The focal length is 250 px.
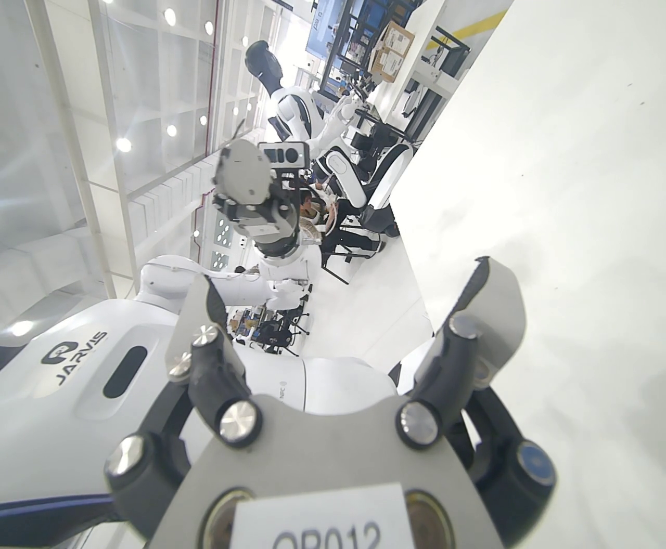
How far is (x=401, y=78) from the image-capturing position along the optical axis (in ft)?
4.221

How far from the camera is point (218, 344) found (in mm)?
79

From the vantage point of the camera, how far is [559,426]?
16.5 centimetres

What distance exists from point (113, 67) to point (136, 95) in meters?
0.420

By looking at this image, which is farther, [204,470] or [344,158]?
[344,158]

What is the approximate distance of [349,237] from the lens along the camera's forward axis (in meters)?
2.294

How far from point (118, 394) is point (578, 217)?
1.782 feet

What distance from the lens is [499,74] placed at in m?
0.366

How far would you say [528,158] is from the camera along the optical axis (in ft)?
0.876

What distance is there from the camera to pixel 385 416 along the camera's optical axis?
5.8cm

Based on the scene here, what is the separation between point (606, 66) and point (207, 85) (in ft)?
20.843

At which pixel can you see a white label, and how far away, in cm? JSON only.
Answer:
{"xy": [324, 526], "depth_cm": 4.5}

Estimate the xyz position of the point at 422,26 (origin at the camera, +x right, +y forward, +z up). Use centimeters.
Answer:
(43.1, 120.1, 120.5)

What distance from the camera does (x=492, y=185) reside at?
0.995 feet

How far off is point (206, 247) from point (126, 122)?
8.539 feet

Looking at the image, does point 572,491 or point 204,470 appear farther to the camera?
point 572,491

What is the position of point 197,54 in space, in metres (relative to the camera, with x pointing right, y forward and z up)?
(-2.502, 4.101, 3.669)

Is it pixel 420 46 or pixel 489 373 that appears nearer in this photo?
pixel 489 373
